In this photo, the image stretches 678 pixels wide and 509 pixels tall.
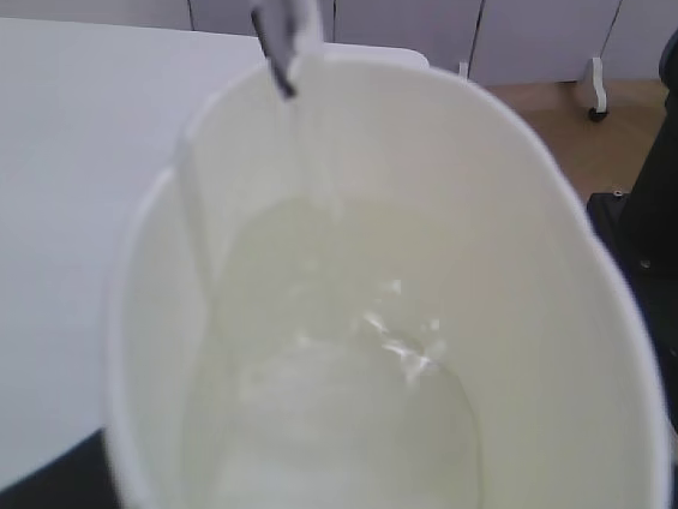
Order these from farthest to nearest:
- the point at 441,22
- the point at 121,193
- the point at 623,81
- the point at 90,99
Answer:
the point at 623,81 → the point at 441,22 → the point at 90,99 → the point at 121,193

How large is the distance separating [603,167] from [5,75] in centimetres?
171.6

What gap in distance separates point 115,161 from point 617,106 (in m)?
2.007

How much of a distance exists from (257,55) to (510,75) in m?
1.579

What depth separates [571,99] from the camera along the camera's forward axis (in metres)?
2.092

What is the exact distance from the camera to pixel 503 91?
2.124 m

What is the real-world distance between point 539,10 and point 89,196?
67.95 inches

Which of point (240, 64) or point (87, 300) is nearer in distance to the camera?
point (87, 300)

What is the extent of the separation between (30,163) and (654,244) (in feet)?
1.625

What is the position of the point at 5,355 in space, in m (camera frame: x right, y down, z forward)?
(-0.207, 0.063, 0.376)

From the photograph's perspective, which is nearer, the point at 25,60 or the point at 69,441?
the point at 69,441

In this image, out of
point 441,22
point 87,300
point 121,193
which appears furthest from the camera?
point 441,22

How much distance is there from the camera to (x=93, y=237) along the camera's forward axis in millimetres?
444

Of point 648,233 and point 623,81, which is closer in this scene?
point 648,233

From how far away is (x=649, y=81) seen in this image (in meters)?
2.158

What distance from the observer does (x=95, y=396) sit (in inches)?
14.10

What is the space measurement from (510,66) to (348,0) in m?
0.640

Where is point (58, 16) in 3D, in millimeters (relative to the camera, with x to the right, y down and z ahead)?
(-463, -393, 966)

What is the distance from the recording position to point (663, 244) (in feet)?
1.376

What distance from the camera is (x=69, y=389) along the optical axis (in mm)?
361

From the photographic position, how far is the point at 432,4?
1715mm

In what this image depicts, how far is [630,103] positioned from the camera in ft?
6.822

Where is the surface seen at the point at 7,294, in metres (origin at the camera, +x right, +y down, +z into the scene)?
(-0.224, 0.027, 0.407)
